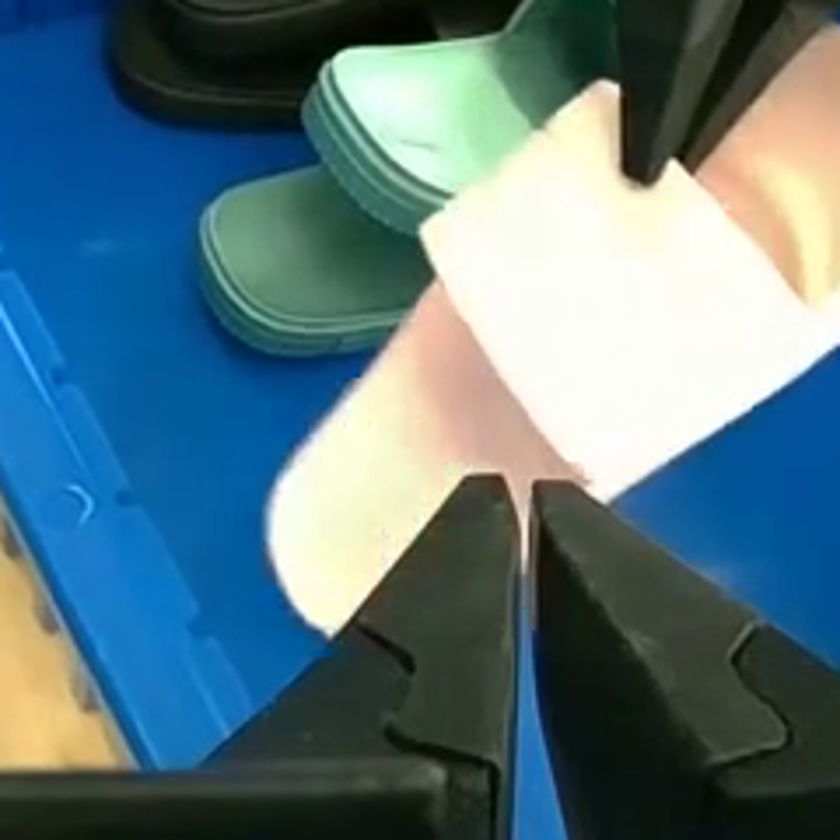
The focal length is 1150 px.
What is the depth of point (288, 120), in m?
0.53
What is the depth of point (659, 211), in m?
0.28
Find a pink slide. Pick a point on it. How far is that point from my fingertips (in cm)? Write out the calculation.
Where the fingertips would meet: pixel (553, 527), depth ≈ 10.9 cm
Pink slide: pixel (719, 271), depth ≈ 27.6 cm
Ahead = object depth - fingertip depth = 27.6 - 10.9 = 16.7 cm
Right of the fingertips ≈ 5.6 cm
Down from the fingertips ≈ -3.3 cm
Distance = √(ahead² + right² + down²) = √(16.7² + 5.6² + (-3.3)²) = 17.9 cm
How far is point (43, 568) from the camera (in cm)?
21.9
